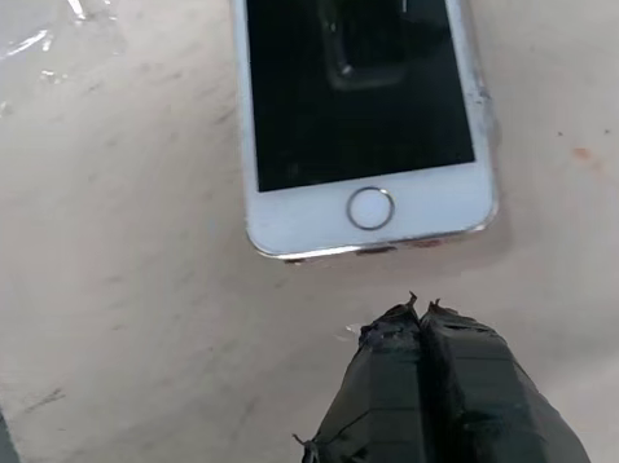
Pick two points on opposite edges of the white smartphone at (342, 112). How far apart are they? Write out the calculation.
Physical size ≈ 5.7 cm
Edges: (241, 120), (486, 103)
Size in the image = √((486 − 241)² + (120 − 103)²) = 246 px
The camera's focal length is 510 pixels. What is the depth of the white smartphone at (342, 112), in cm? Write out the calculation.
Depth = focal length × physical size / size in the image = 510 × 5.7 / 246 = 11.8 cm
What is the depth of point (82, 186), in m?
0.139
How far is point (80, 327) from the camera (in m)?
0.134
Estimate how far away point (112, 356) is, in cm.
13.3
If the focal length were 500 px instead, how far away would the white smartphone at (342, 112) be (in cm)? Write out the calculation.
Depth = focal length × physical size / size in the image = 500 × 5.7 / 246 = 11.6 cm
